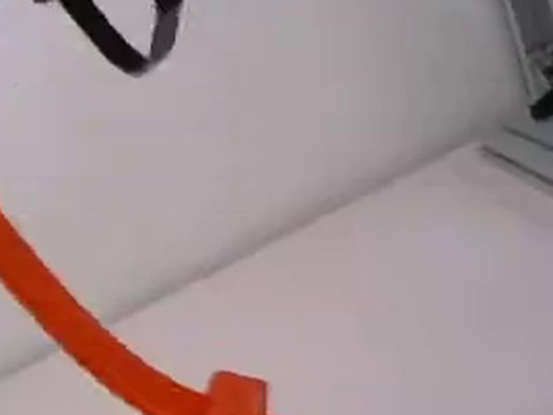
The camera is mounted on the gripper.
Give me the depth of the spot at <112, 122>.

~87.0 centimetres

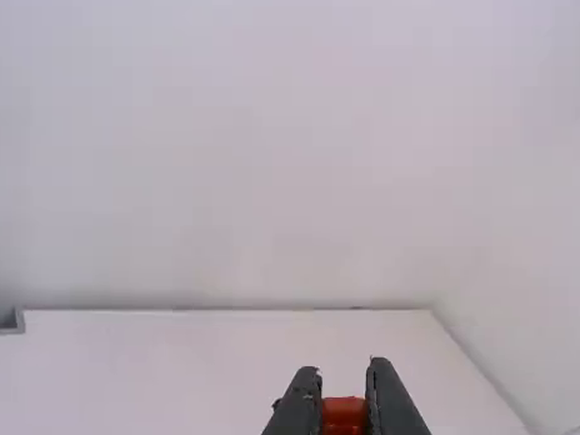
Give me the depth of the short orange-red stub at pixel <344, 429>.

~7.9 centimetres

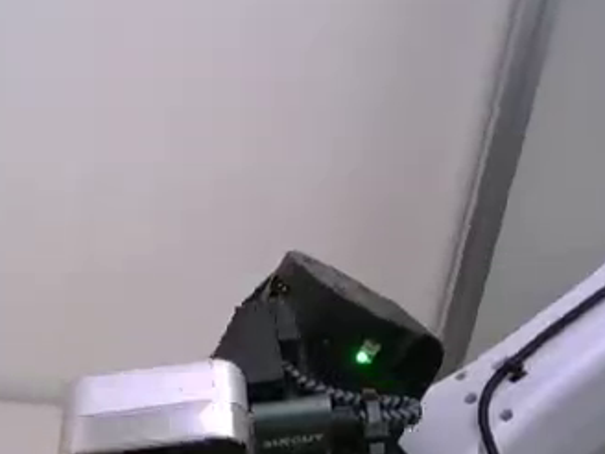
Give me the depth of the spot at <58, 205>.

~86.5 centimetres

